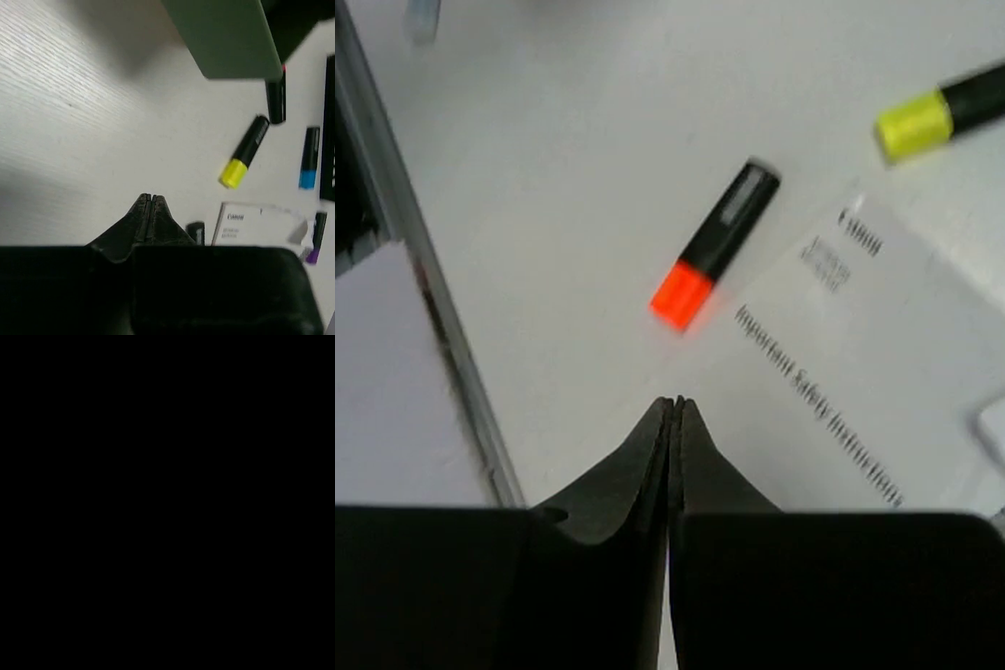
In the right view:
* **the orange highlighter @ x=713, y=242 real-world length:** 10.7 cm.
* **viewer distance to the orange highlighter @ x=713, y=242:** 32.5 cm.
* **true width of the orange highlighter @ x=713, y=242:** 2.6 cm.
